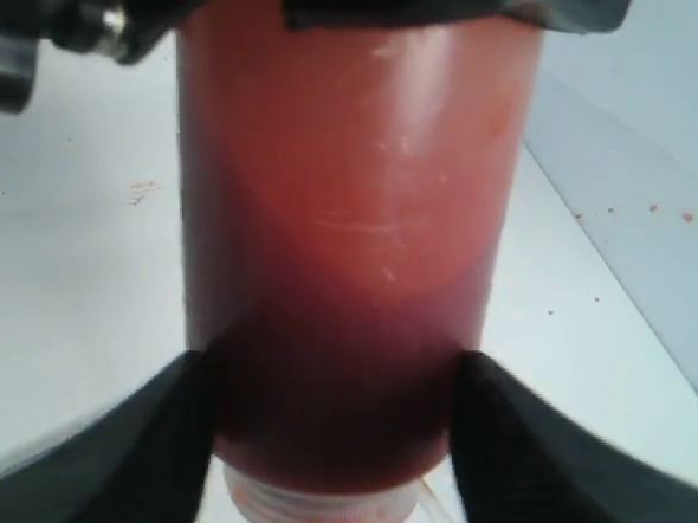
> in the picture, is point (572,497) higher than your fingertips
No.
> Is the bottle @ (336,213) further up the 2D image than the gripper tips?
Yes.
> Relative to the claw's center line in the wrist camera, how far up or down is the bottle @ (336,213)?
From the hand camera's perspective, the bottle @ (336,213) is offset from the gripper centerline by 4.9 cm up.
